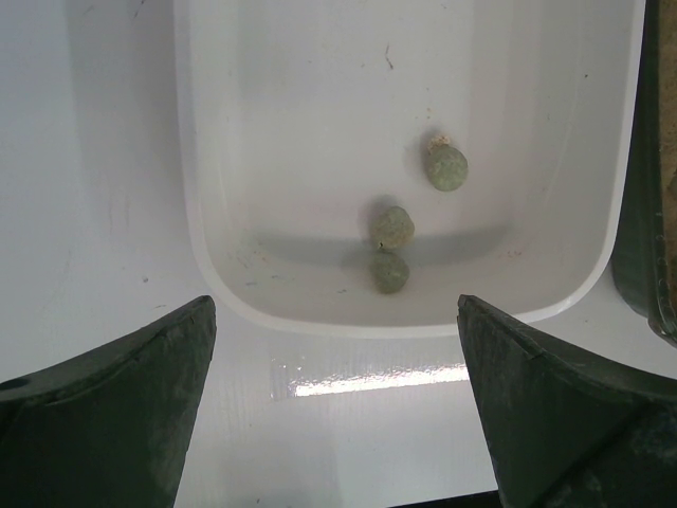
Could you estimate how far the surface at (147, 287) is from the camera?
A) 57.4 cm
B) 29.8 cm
B
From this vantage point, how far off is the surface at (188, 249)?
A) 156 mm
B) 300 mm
B
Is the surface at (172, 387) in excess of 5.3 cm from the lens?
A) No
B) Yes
B
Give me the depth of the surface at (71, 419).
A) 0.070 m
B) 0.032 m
A
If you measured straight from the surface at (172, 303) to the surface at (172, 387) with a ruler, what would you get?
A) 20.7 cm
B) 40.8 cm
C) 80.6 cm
A
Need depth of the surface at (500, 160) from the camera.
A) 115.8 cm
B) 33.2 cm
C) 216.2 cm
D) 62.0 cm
B
